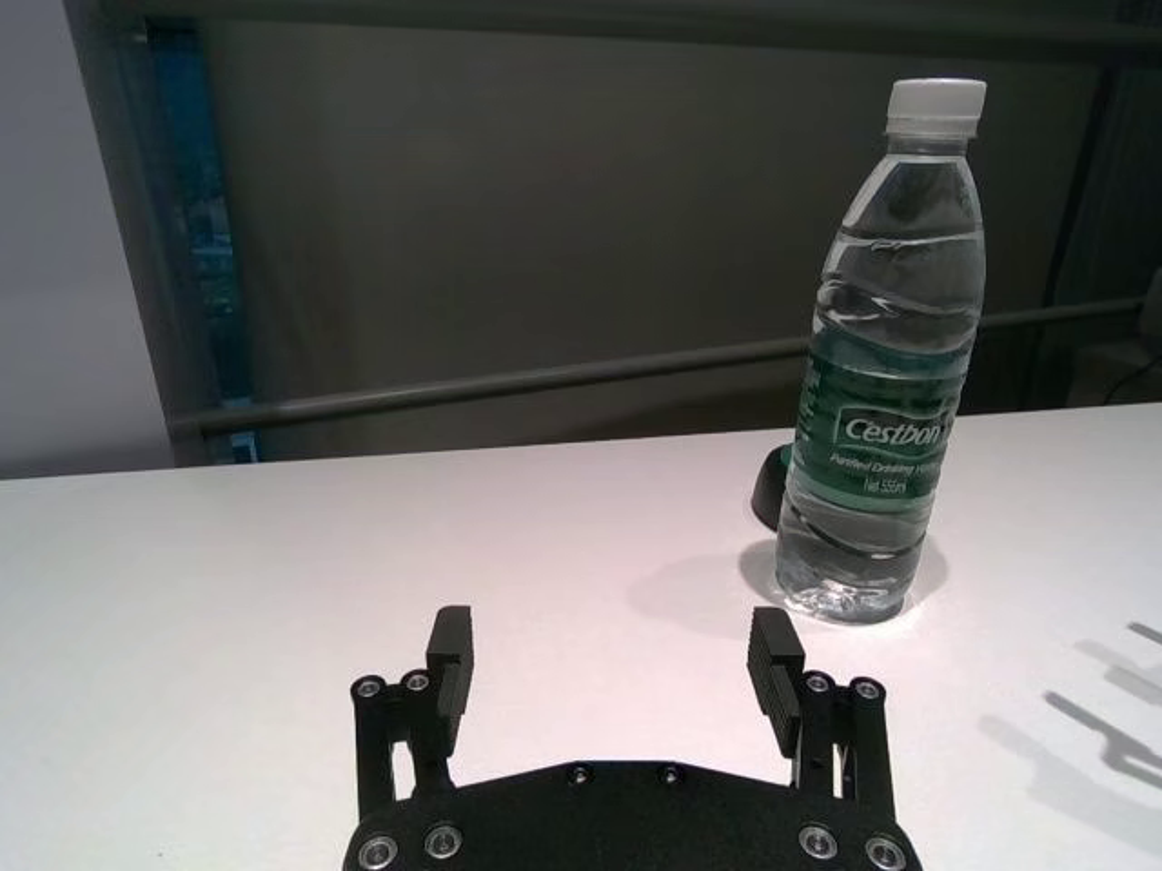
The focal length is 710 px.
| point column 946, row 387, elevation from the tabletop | 12.1 centimeters |
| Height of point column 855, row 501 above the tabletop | 6.6 centimeters |
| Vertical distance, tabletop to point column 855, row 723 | 11.1 centimeters |
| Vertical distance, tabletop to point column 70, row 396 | 4.9 centimeters |
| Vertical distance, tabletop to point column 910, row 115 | 21.9 centimeters |
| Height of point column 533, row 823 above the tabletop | 12.6 centimeters |
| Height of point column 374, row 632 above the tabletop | 0.0 centimeters |
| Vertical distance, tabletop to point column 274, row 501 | 0.0 centimeters |
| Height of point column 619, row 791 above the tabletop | 12.5 centimeters |
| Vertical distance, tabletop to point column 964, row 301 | 15.6 centimeters |
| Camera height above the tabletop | 21.4 centimeters |
